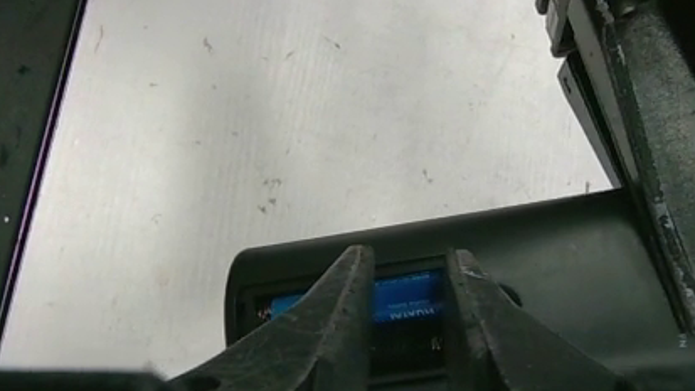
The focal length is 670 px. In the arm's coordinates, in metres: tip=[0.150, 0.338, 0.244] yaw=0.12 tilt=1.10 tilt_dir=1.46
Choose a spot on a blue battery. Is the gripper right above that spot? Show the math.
Blue battery: at (409, 292)
Spot straight below the gripper: (401, 267)
Offset right in the image ≈ 0.002 m
Offset up in the image ≈ -0.005 m
Image right, in the arm's axes = (cos(yaw), sin(yaw)) = (cos(0.12), sin(0.12)) = (0.993, 0.120)
Image up, in the arm's axes = (-sin(yaw), cos(yaw)) = (-0.120, 0.993)
Move = offset right × image right + offset up × image up = 0.002 × (0.993, 0.120) + (-0.005) × (-0.120, 0.993) = (0.003, -0.005) m
New position = tip + move = (0.150, 0.338) + (0.003, -0.005) = (0.153, 0.333) m
Distance to move = √(0.003² + (-0.005)²) = 0.006 m
Lined up (within 0.02 m)? 0.006 < 0.02, so yes
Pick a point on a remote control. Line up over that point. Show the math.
Remote control: at (557, 270)
Spot straight below the gripper: (401, 267)
Offset right in the image ≈ 0.032 m
Offset up in the image ≈ 0.000 m
Image right, in the arm's axes = (cos(yaw), sin(yaw)) = (cos(0.12), sin(0.12)) = (0.993, 0.120)
Image up, in the arm's axes = (-sin(yaw), cos(yaw)) = (-0.120, 0.993)
Move = offset right × image right + offset up × image up = 0.032 × (0.993, 0.120) + 0.000 × (-0.120, 0.993) = (0.032, 0.004) m
New position = tip + move = (0.150, 0.338) + (0.032, 0.004) = (0.182, 0.342) m
Distance to move = √(0.032² + 0.004²) = 0.032 m
Lined up to begin with (within 0.02 m)? 0.032 ≥ 0.02, so no
